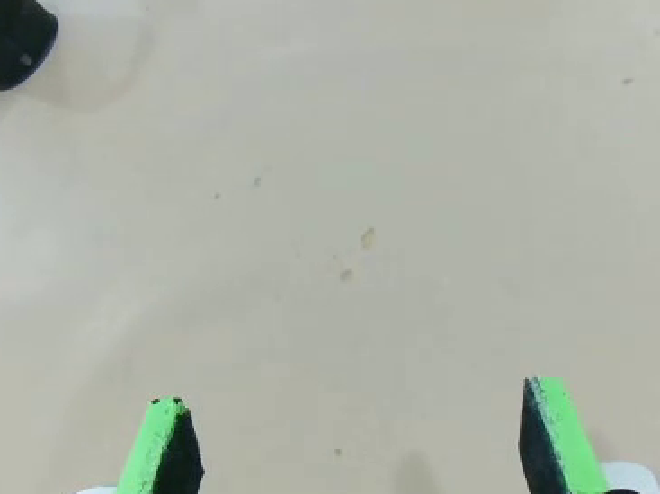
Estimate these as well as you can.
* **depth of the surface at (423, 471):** 28.8 cm
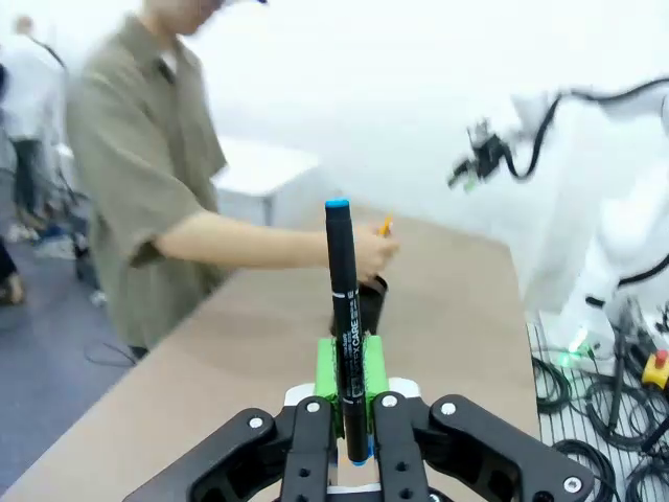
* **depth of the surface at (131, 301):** 72.1 cm
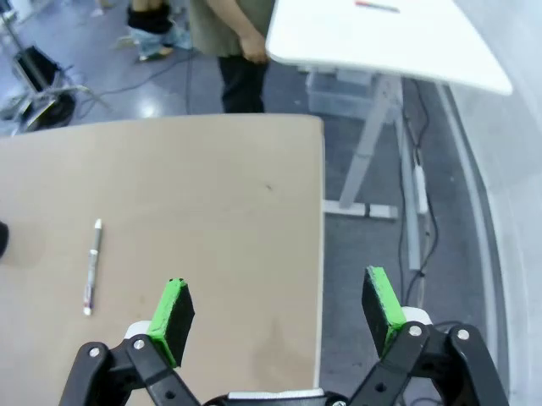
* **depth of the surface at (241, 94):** 109.4 cm
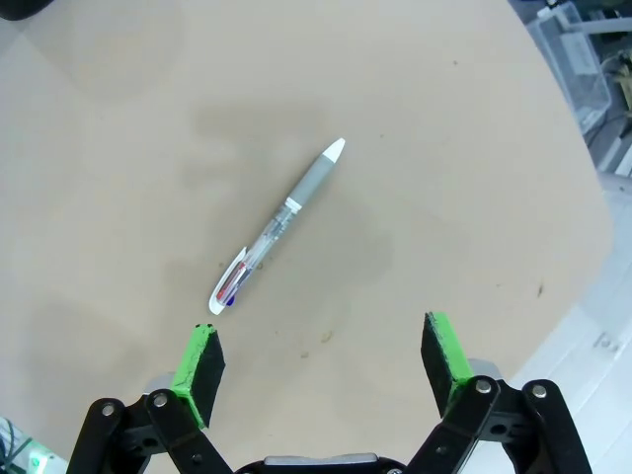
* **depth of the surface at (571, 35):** 113.3 cm
